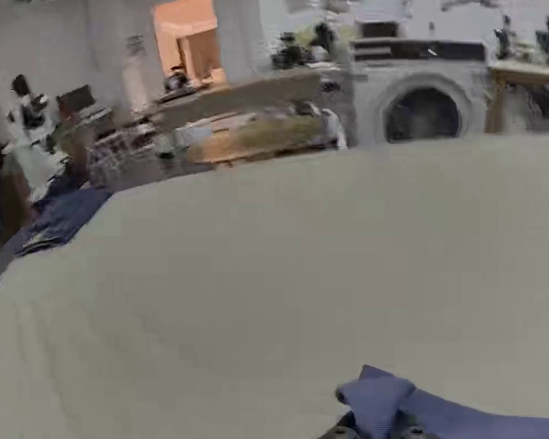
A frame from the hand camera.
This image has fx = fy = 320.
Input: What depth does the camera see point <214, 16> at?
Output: Close to 205.6 inches.
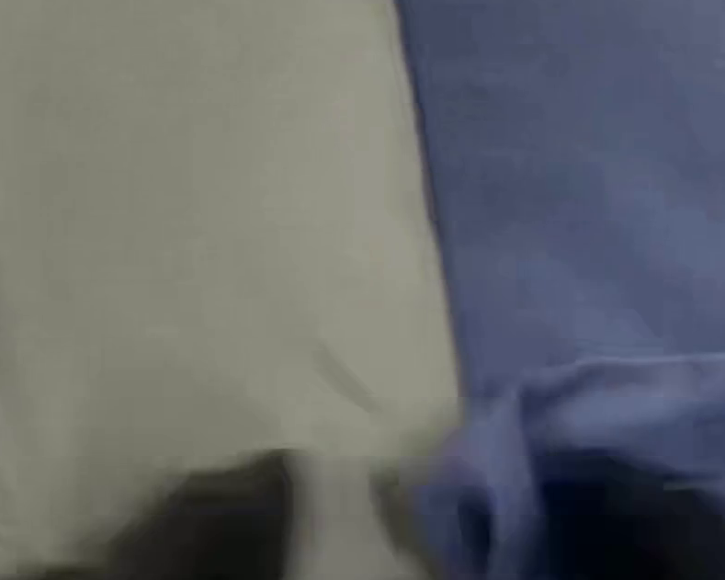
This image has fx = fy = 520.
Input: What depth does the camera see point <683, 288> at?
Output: Close to 5.3 inches.
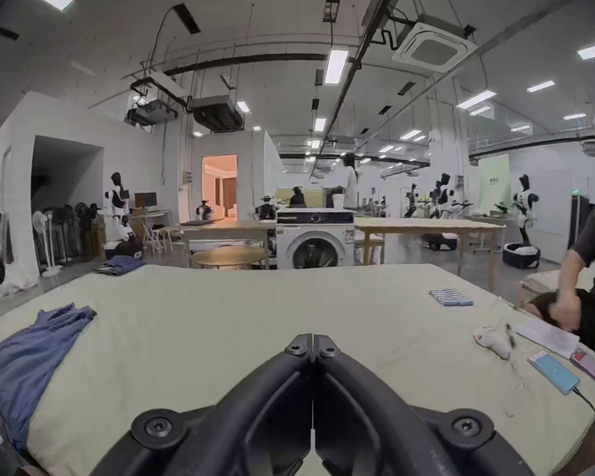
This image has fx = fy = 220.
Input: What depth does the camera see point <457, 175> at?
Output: Close to 211.0 inches.
